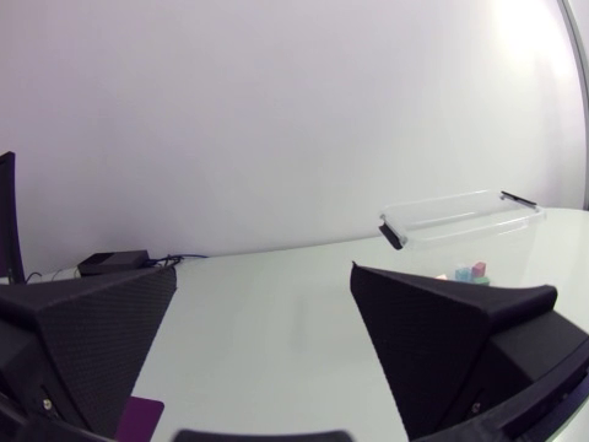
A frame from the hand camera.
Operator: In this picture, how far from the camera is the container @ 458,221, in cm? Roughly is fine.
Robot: 50 centimeters
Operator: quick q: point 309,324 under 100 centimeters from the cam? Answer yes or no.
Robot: yes
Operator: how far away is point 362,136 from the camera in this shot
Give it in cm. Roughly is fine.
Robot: 75 centimeters
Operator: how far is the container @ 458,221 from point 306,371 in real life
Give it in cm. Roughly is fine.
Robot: 40 centimeters
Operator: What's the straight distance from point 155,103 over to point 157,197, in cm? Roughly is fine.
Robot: 29 centimeters
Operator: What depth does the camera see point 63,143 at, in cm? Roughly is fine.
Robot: 71 centimeters
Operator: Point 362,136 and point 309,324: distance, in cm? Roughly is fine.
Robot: 53 centimeters
